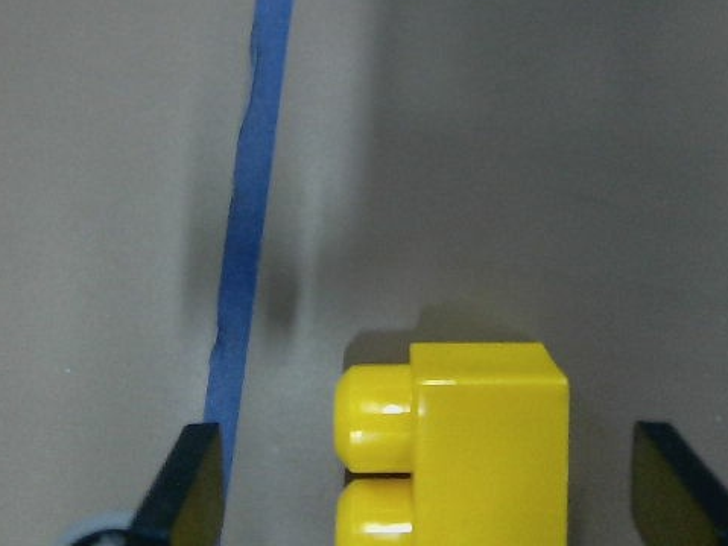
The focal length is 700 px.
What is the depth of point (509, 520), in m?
0.171
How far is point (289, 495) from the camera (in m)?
0.202
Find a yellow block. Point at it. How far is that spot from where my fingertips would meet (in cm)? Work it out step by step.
Where the fingertips would meet: at (432, 436), depth ≈ 16.0 cm
Yellow block: at (470, 420), depth ≈ 17.0 cm
Forward = object depth - fingertip depth = 17.0 - 16.0 = 1.0 cm
Right of the fingertips ≈ 1.0 cm
Down from the fingertips ≈ 0.0 cm
Total distance = sqrt(forward^2 + right^2 + down^2) = sqrt(1.0^2 + 1.0^2 + 0.0^2) = 1.4 cm
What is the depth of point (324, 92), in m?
0.195
